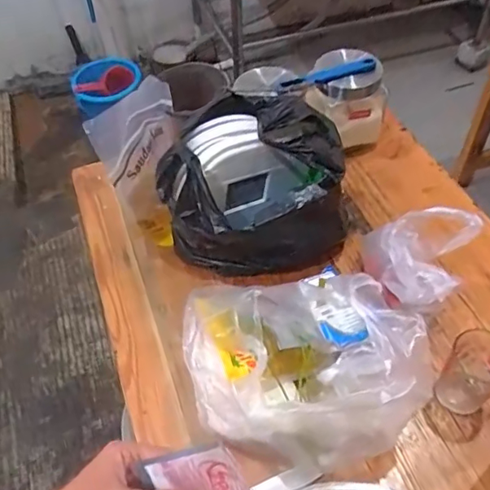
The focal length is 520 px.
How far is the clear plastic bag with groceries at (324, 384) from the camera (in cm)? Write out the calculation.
Edges: (187, 369), (432, 369)
True span ≈ 26.9 cm
Span in pixels = 432 - 187 = 245 px
Depth = focal length × true span / span in pixels = 520 × 26.9 / 245 = 57.1 cm
